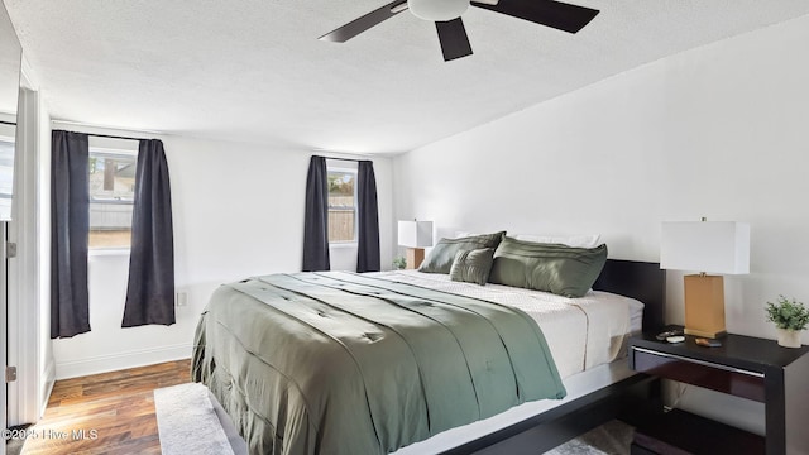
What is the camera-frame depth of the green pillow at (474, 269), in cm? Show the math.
Edge pixels: (451, 267), (491, 267)
Physical size parallel to the image plane: about 31.2 cm
Size in pixels = 491 - 451 = 40 px
Focal length: about 410 px
Distance from the camera = focal length * physical size / size in pixels = 410 * 31.2 / 40 = 319.8 cm
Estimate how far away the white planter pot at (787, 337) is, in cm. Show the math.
Edge pixels: (777, 337), (800, 337)
Physical size parallel to the image plane: about 11.5 cm
Size in pixels = 800 - 777 = 23 px
Distance from the camera = focal length * physical size / size in pixels = 410 * 11.5 / 23 = 205.0 cm
